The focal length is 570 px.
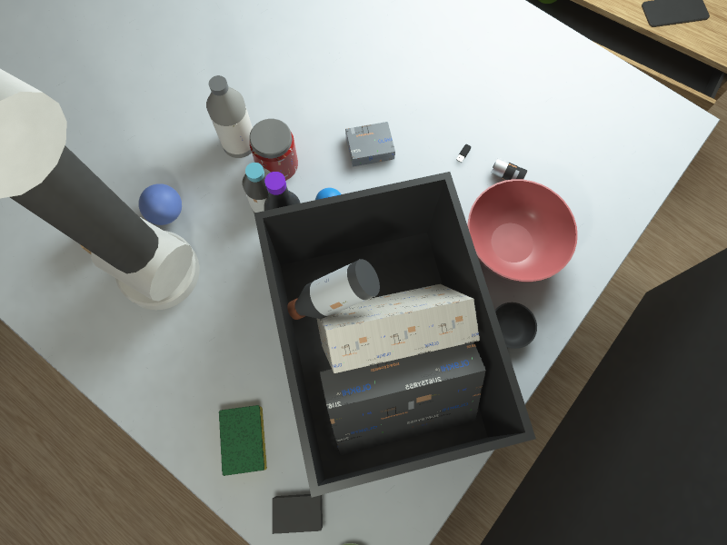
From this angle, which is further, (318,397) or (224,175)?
(224,175)

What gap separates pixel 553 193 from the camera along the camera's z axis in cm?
102.0

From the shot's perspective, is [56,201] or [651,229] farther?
[651,229]

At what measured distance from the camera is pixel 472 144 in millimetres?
1127

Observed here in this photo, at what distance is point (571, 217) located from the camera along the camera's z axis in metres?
1.009

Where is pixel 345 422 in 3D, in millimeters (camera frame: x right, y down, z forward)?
(-26, 219, 832)

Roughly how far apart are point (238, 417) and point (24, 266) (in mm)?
491

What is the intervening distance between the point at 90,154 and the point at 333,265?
523 mm

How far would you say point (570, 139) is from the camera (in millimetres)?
1135

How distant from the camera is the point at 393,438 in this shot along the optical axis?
36.07 inches

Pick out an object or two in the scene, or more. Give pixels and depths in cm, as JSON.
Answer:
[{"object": "box", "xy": [398, 327], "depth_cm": 78.8}, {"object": "sponge", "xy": [242, 440], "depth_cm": 91.5}, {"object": "jar", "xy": [273, 147], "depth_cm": 99.7}]

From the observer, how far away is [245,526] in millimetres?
908

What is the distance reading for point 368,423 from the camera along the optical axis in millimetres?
852

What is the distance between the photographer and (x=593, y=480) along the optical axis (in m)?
1.208

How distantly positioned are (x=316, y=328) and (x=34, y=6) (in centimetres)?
92.5

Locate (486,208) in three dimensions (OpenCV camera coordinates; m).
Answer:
(0.227, -0.118, 1.053)

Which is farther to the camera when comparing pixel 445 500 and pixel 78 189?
pixel 445 500

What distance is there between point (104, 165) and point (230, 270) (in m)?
0.331
